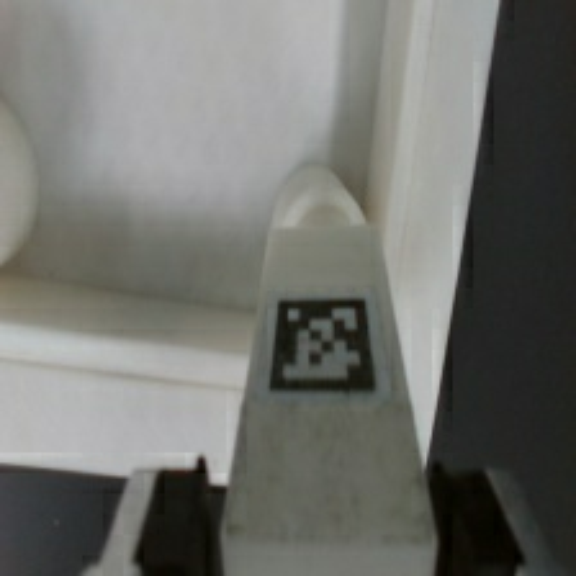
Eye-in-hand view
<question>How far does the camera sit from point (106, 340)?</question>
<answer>Roughly 12.9 cm.</answer>
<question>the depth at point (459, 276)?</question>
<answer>16.8 cm.</answer>
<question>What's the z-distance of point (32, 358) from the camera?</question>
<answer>Close to 12.9 cm.</answer>
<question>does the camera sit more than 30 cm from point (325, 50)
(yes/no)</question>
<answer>no</answer>
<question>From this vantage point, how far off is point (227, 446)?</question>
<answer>It's roughly 14.0 cm from the lens.</answer>
